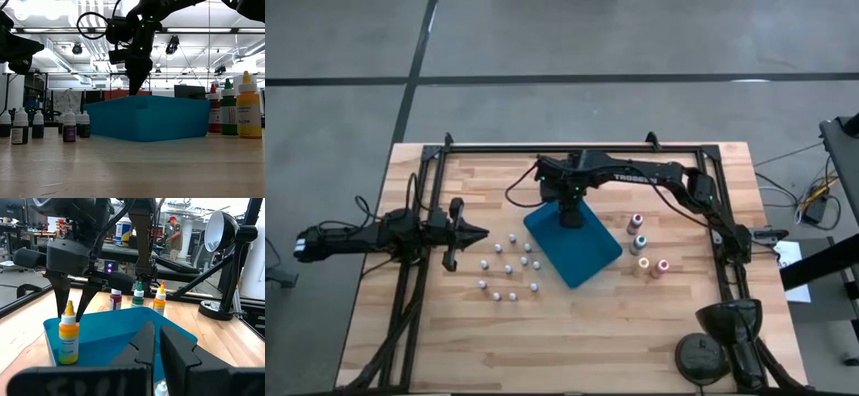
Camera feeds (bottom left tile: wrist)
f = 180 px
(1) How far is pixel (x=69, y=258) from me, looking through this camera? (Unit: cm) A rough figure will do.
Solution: 24 centimetres.
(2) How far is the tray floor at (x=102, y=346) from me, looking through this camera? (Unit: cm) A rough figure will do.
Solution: It's roughly 42 centimetres from the lens.
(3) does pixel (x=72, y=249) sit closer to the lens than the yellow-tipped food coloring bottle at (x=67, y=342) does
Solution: yes
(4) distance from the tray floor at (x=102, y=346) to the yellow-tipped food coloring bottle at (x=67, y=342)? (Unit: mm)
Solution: approx 102 millimetres
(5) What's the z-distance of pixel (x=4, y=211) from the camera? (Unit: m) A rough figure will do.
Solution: Around 3.53 metres.
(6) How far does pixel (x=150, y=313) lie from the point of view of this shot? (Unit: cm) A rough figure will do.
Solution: Around 47 centimetres.
